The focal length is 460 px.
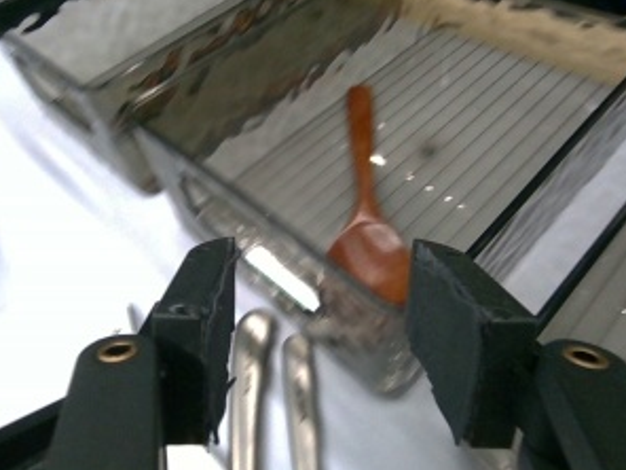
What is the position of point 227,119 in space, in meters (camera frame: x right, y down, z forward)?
(-0.048, -0.064, 0.255)

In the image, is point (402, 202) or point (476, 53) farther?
point (476, 53)

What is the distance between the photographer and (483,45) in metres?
0.333

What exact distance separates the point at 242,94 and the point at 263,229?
4.85 inches

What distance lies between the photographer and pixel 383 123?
290 millimetres

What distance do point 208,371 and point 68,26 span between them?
0.351 meters

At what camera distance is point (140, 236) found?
10.01 inches

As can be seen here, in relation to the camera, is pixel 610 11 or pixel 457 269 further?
pixel 610 11

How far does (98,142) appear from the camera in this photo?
0.859 ft

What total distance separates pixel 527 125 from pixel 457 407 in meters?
0.244

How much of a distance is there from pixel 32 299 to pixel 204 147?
0.405ft

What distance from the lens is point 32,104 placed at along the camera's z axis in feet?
1.144

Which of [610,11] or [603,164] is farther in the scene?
[610,11]

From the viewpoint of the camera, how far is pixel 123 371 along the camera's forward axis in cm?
6.1

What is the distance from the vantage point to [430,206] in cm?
24.7

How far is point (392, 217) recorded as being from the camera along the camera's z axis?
0.801 ft

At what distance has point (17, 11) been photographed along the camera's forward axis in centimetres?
29.6

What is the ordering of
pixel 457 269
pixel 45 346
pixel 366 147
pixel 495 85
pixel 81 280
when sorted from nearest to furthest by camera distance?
pixel 457 269, pixel 45 346, pixel 81 280, pixel 366 147, pixel 495 85

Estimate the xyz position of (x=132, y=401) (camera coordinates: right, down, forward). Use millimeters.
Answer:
(-23, 21, 56)

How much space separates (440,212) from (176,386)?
0.198 metres

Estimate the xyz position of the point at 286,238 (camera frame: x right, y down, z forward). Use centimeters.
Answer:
(-0.9, 0.1, 14.8)

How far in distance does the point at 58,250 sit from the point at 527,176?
0.263 m

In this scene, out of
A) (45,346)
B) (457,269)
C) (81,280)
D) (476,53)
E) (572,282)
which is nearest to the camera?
(457,269)
